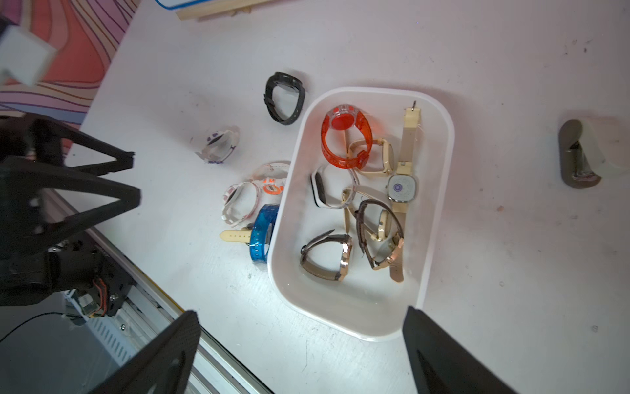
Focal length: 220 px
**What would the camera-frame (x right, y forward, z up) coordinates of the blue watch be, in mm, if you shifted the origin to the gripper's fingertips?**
[-50, 184, 24]

